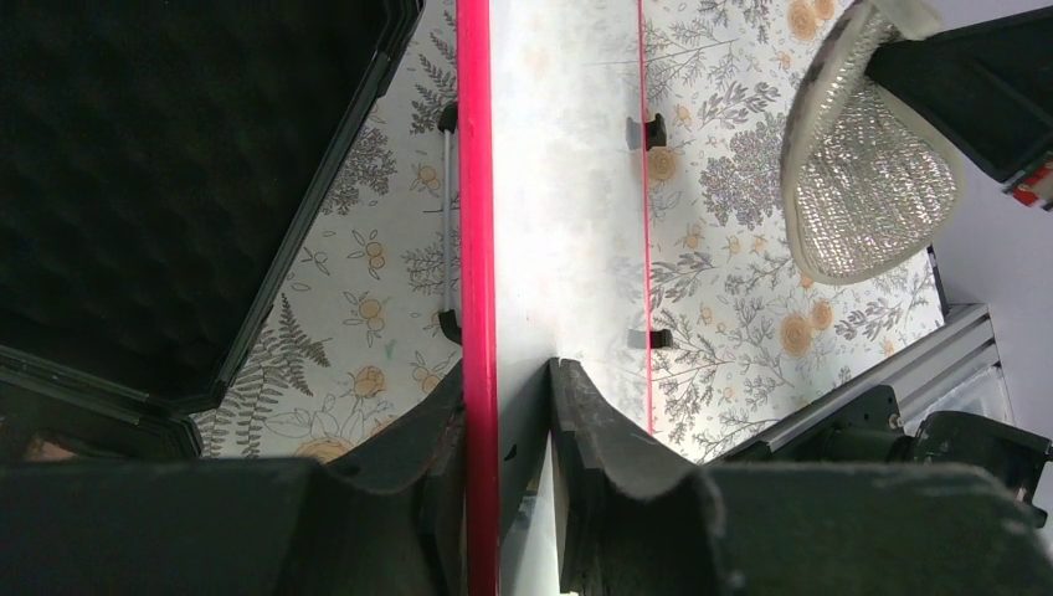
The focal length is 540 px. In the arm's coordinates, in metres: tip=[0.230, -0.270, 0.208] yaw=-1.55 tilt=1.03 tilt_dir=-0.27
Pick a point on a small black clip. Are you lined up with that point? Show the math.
Small black clip: at (656, 143)
Going straight down, the gripper lands at: (521, 370)
Offset right in the picture ≈ 0.192 m
Offset up in the picture ≈ 0.165 m
Picture right, in the arm's axes = (cos(yaw), sin(yaw)) = (cos(-1.55), sin(-1.55)) = (0.021, -1.000)
Picture up, in the arm's axes = (-sin(yaw), cos(yaw)) = (1.000, 0.021)
Move = offset right * picture right + offset up * picture up = 0.192 * (0.021, -1.000) + 0.165 * (1.000, 0.021) = (0.169, -0.189) m
New position = tip + move = (0.230, -0.270) + (0.169, -0.189) = (0.399, -0.459) m
Length of the move = sqrt(0.169^2 + (-0.189)^2) = 0.254 m
Lined up (within 0.02 m)? 0.254 >= 0.02, so no
